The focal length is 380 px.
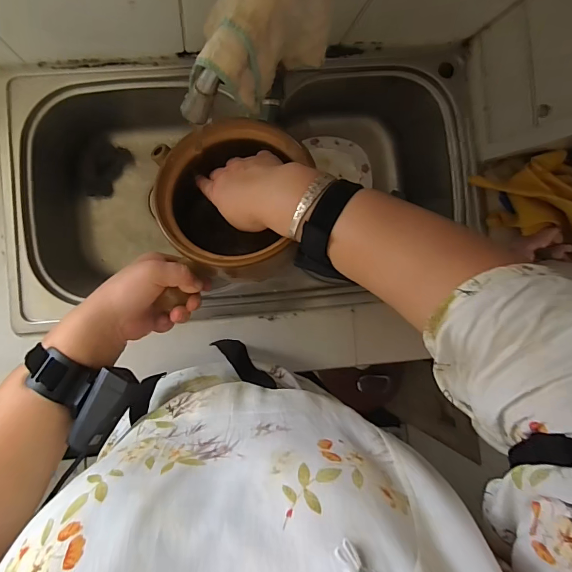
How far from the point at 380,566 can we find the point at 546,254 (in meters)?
0.59

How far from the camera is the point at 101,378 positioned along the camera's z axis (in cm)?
32.4

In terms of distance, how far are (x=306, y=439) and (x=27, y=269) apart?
1.605 ft

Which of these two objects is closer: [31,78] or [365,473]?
[365,473]

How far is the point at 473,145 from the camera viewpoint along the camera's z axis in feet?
2.14

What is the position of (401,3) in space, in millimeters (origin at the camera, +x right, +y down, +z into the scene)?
(191, -484, 621)

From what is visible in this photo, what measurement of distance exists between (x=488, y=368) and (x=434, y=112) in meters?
0.55

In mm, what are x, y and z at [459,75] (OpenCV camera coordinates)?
(279, -353, 636)

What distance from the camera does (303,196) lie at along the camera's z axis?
12.15 inches

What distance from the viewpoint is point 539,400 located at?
246 mm

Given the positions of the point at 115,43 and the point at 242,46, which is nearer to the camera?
the point at 242,46

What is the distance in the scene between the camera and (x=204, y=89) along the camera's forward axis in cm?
27.9

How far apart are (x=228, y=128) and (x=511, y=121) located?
42.4 centimetres

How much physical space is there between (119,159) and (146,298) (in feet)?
1.58

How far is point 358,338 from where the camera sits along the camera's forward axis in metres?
0.66

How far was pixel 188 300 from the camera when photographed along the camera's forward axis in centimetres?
38.6

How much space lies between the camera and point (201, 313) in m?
0.59

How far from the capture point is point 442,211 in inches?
28.24

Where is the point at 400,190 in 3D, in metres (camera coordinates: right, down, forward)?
(0.224, -0.205, 0.810)

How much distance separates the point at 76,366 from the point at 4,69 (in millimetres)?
500

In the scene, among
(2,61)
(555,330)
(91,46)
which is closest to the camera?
(555,330)

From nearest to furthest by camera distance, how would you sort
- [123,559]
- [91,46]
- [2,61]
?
[123,559], [2,61], [91,46]

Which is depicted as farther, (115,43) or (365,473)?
(115,43)
